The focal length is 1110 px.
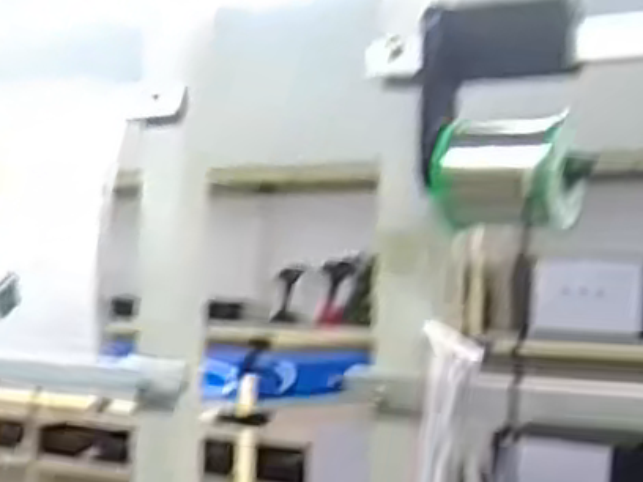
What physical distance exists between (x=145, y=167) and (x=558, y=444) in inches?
83.24

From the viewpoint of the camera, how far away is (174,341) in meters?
0.852

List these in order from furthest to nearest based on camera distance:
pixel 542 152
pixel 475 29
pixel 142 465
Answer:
pixel 142 465 → pixel 475 29 → pixel 542 152

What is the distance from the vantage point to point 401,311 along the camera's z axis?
2.427 feet

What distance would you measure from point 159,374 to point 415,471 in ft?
0.729

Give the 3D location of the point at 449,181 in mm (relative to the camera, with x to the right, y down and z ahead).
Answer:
(75, -34, 668)

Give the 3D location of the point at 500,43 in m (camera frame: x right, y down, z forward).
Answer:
(0.109, -0.121, 0.703)

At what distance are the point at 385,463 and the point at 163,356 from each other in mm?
201

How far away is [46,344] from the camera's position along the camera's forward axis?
2.834 ft

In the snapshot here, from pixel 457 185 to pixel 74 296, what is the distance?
13.55 inches

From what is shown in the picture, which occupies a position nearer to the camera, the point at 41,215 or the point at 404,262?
the point at 404,262

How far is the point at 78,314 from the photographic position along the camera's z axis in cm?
85.7

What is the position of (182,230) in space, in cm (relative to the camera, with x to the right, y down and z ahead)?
(-11.1, -0.8, 87.5)

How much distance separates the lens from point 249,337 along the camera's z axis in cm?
198.7

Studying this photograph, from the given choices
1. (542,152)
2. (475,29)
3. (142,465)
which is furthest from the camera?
(142,465)

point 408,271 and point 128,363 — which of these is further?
point 128,363

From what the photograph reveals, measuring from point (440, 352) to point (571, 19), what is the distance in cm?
21.5

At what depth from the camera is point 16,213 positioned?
89.8 centimetres

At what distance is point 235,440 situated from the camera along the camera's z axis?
1986 mm

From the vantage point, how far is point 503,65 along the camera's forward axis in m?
0.708

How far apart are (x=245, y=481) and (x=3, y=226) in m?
1.132

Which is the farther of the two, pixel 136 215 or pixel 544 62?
pixel 136 215

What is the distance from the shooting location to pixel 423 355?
0.712m
